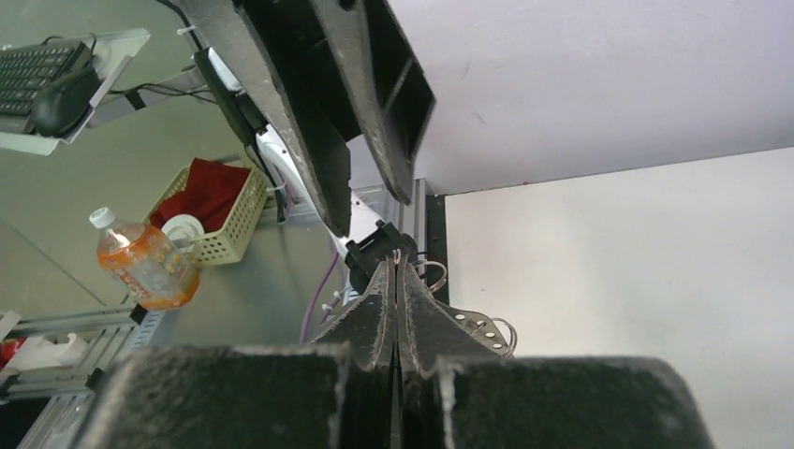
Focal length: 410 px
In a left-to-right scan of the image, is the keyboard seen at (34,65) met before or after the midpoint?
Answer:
before
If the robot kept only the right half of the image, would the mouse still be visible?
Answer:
no
